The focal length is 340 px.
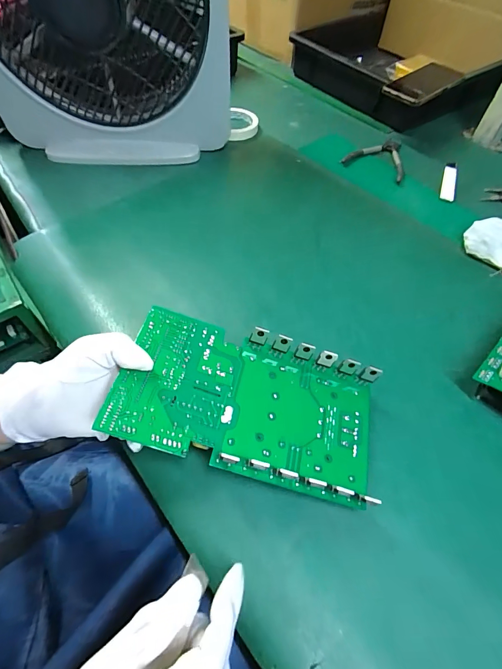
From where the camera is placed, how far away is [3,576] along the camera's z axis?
0.962 ft

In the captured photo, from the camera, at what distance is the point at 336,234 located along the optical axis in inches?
19.64

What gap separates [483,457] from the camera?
1.080 ft

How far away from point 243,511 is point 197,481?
0.156ft

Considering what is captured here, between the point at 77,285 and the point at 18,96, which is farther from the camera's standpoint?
the point at 18,96

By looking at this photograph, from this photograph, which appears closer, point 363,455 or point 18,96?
point 363,455

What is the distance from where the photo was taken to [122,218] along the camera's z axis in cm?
50.6

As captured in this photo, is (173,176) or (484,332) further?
(173,176)

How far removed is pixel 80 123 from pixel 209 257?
0.32 meters

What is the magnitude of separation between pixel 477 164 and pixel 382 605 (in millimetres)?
732

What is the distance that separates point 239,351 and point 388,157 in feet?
1.75

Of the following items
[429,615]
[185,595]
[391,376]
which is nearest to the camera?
[185,595]

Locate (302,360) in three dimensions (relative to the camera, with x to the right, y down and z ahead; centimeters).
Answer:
(5.1, 2.6, 34.2)

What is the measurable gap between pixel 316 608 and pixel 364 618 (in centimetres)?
3.7

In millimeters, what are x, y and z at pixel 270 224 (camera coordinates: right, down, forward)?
(28, -160, 499)

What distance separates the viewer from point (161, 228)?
502 mm

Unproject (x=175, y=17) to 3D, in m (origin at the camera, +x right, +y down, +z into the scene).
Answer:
(-0.103, -0.432, 0.465)

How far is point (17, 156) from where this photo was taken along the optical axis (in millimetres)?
582

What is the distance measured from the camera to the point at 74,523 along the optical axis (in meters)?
0.37

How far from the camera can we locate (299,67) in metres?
0.79

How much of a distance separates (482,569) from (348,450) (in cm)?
13.1

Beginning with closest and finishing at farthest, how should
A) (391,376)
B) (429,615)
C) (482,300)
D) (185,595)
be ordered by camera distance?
(185,595), (429,615), (391,376), (482,300)

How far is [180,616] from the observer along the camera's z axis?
21.7 centimetres
